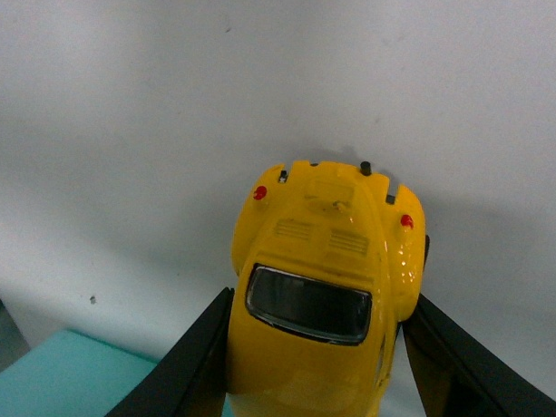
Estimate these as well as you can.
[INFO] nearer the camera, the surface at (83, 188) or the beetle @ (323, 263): beetle @ (323, 263)
